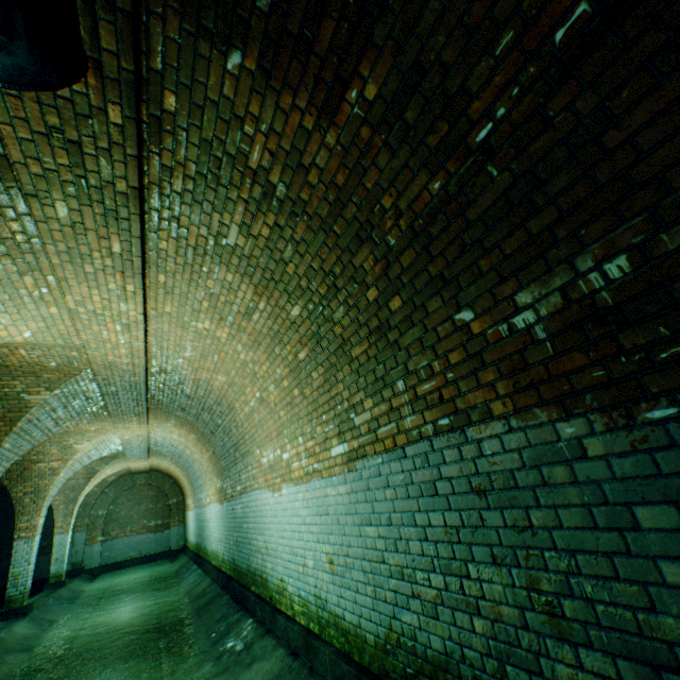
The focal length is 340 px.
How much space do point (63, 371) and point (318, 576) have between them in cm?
552

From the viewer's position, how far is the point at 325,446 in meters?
3.73

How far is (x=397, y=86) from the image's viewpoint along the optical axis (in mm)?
1875

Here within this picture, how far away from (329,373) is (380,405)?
2.73 feet

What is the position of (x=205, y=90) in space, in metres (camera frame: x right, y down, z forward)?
(-0.91, -1.69, 2.30)

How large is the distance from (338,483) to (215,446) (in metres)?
6.48

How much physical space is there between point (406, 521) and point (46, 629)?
1113 centimetres

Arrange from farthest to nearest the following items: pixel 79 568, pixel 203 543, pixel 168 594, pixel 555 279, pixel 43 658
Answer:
pixel 79 568 → pixel 203 543 → pixel 168 594 → pixel 43 658 → pixel 555 279

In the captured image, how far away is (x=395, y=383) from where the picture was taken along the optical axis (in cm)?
264

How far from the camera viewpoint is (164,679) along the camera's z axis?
479cm

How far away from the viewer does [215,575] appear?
364 inches

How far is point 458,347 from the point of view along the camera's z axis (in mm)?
2102

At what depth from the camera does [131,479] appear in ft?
62.5

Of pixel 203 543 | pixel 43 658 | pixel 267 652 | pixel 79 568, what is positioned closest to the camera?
pixel 267 652

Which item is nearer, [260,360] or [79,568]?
[260,360]

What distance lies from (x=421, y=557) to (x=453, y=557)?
0.33 metres

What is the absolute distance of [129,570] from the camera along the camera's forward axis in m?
17.7

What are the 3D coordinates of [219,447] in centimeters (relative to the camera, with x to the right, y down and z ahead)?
(-305, 272, 859)

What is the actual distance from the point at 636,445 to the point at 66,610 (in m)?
14.8

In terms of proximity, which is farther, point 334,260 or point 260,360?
point 260,360

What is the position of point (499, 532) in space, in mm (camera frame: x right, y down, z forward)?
(875, 1056, 1861)

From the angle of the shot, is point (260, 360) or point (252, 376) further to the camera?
point (252, 376)

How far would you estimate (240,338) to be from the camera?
4.68m
